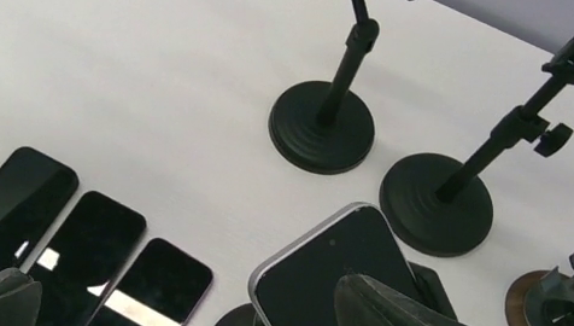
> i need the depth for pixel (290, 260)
Approx. 22.3 centimeters.
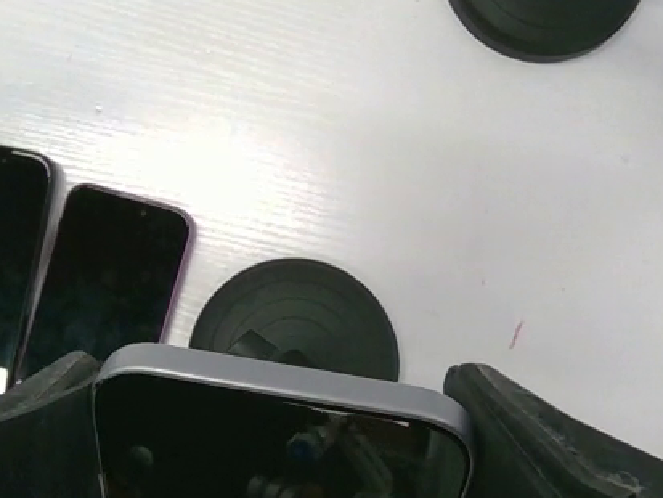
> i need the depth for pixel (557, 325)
Approx. 38.8 centimeters.
